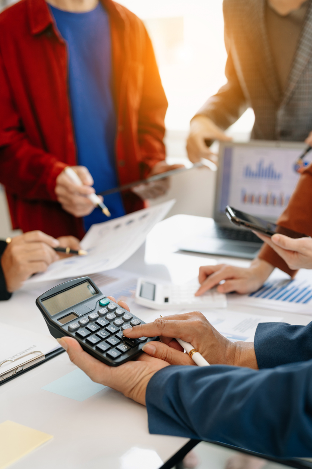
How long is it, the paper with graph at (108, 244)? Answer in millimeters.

Around 290 millimeters.

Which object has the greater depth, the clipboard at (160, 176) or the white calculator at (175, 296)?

The clipboard.

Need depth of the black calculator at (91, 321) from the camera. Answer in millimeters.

Around 702 millimeters.

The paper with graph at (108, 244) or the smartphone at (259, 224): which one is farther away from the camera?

The paper with graph.

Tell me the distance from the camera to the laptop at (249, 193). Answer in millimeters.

Around 1366 millimeters.

